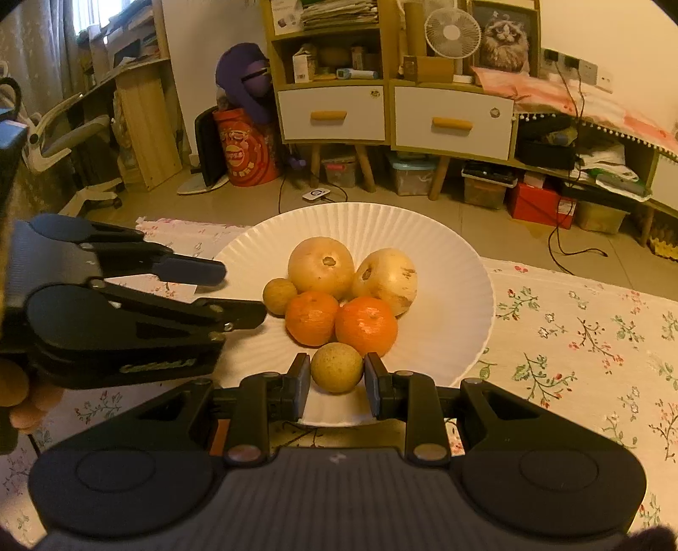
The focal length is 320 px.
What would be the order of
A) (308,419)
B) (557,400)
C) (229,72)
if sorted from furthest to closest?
1. (229,72)
2. (557,400)
3. (308,419)

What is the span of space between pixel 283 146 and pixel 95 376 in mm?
1311

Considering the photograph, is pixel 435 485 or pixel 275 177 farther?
pixel 275 177

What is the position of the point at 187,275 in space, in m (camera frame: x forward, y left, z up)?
(0.187, 0.096, 0.008)

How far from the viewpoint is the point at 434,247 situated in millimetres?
245

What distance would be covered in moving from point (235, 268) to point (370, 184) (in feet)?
3.03

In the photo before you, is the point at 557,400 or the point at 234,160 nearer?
the point at 557,400

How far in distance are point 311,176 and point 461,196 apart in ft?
1.84

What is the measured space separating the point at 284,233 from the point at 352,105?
2.608 ft

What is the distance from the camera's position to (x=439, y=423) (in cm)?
6.7

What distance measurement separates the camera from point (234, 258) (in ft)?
0.82

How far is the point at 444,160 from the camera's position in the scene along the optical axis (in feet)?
3.00

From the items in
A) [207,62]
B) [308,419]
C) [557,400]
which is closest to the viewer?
[308,419]

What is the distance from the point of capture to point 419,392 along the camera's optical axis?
0.08m

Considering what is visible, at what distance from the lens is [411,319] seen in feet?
0.71

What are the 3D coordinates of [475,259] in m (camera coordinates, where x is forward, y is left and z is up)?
(0.218, -0.103, 0.021)

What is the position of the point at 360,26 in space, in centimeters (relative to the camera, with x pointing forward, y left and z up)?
(67.7, -7.0, 75.6)

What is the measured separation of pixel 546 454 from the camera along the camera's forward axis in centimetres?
4.7

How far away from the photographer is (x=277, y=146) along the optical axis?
1.21 metres

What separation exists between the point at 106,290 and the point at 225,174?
4.554 feet

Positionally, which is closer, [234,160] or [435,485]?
[435,485]

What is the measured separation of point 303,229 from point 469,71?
0.96 metres

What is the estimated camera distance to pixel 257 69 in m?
0.92
